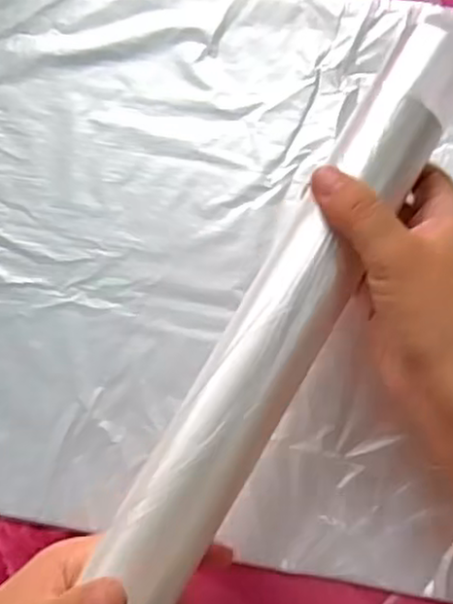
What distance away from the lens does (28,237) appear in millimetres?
385

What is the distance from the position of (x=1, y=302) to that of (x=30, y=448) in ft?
0.255

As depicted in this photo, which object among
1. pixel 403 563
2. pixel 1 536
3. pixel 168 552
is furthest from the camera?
pixel 1 536

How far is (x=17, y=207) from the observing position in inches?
15.33

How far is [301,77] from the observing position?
37.6 cm

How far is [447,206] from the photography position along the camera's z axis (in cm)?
30.2

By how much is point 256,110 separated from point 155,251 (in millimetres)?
94

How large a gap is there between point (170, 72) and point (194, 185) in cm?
6.5

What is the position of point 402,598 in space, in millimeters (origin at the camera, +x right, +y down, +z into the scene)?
(86, 145, 327)

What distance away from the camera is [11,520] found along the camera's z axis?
36.2 cm

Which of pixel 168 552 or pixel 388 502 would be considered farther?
pixel 388 502

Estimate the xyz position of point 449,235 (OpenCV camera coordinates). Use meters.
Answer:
(0.093, -0.027, 0.283)

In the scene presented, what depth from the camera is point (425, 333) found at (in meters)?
0.262

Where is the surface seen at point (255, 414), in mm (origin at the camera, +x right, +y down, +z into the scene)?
(13, 47, 288)

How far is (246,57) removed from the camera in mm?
383

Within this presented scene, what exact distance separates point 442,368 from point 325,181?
8.9 centimetres

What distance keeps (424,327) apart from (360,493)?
11.5 cm

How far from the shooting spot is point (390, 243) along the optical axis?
267 mm

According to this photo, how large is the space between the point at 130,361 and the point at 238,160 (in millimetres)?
120

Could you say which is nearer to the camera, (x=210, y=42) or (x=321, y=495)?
(x=321, y=495)

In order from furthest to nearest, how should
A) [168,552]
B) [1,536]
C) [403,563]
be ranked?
[1,536] → [403,563] → [168,552]

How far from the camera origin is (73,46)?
1.306 feet

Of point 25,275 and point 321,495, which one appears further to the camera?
point 25,275
